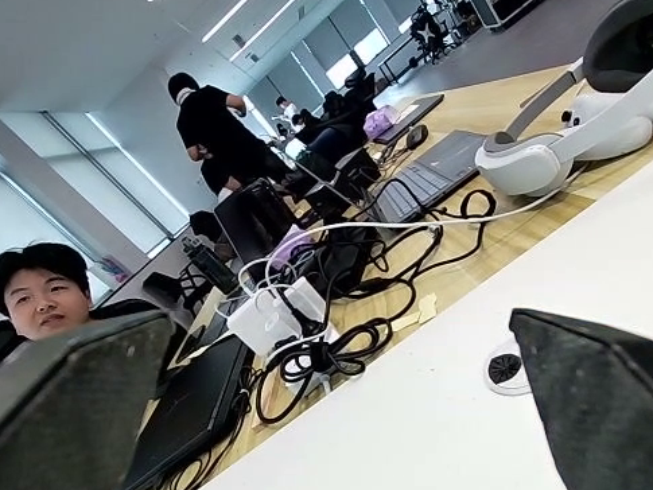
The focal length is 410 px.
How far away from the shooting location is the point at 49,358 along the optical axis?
0.210 ft

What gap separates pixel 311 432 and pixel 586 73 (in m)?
0.553

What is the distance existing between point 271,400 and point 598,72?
592 mm

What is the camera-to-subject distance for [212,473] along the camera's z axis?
492 millimetres

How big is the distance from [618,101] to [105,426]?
0.477 metres

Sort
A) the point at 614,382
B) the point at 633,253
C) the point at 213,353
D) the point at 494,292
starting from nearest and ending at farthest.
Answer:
the point at 614,382 < the point at 633,253 < the point at 494,292 < the point at 213,353

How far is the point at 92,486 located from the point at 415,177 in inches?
33.80

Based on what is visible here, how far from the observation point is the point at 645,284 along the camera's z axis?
11.03 inches

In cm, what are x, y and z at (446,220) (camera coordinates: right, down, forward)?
(18.1, -3.7, 62.2)

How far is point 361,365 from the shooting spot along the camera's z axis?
0.436 metres

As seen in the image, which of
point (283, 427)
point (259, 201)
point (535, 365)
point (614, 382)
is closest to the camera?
point (614, 382)

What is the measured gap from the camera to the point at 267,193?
1112 millimetres

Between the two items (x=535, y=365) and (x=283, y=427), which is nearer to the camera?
(x=535, y=365)

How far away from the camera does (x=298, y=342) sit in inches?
19.17

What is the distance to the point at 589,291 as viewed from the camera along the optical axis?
12.16 inches

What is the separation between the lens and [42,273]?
934 millimetres

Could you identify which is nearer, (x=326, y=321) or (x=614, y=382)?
(x=614, y=382)

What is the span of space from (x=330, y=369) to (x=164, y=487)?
0.300 m

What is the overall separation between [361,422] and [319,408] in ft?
0.247

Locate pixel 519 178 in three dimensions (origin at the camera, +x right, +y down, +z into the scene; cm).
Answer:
(21.3, -7.3, 46.0)

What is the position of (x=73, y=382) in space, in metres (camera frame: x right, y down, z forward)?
(-0.040, 0.022, 0.063)

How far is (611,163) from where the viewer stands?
0.441 m

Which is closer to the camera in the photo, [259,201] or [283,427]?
[283,427]
